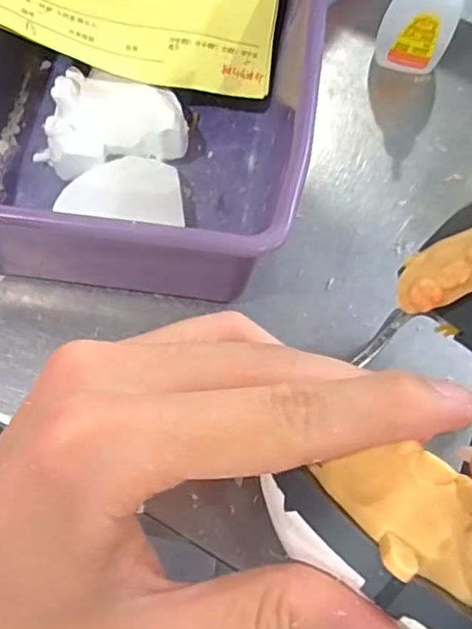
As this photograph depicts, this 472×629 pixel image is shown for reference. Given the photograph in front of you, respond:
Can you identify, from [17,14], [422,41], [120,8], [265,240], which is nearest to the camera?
[265,240]

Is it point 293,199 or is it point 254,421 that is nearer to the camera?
point 254,421

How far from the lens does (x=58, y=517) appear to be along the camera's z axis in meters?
0.111

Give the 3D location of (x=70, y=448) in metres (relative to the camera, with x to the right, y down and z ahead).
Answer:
(-0.032, 0.026, 0.108)

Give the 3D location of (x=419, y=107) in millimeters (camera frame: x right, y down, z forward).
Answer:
(98, -111, 323)

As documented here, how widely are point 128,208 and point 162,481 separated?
0.171 meters

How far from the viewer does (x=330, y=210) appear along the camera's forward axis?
0.945 feet

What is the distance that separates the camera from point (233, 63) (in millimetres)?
287

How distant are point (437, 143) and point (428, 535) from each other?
24.2 centimetres

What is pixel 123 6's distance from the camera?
279 mm

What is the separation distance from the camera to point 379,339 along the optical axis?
0.758 feet

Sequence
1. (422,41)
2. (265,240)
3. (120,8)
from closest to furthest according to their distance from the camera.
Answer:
(265,240) < (120,8) < (422,41)

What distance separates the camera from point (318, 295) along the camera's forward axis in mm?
267

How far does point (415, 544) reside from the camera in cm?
11.9

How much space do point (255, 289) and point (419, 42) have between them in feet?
0.535

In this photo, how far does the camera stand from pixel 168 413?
11.2cm

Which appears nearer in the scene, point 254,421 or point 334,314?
point 254,421

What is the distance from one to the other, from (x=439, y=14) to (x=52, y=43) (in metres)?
0.189

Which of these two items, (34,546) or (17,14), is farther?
(17,14)

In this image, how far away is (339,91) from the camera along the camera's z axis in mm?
321

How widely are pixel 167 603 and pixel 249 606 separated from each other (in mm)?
18

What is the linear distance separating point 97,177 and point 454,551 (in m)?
0.216

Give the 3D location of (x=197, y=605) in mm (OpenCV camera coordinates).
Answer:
(-8, 63, 121)
